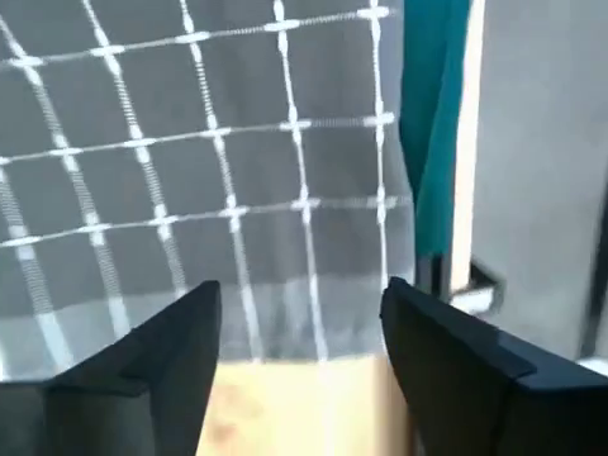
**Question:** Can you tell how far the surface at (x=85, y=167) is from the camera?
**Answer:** 20.0 cm

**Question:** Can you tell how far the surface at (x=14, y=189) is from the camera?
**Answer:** 19.7 cm

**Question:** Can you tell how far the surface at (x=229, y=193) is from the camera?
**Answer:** 21.8 cm

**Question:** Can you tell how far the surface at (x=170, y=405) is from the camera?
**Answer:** 6.3 cm

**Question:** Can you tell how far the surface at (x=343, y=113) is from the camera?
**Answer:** 21.3 cm

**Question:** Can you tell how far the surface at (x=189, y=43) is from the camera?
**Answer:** 18.9 cm

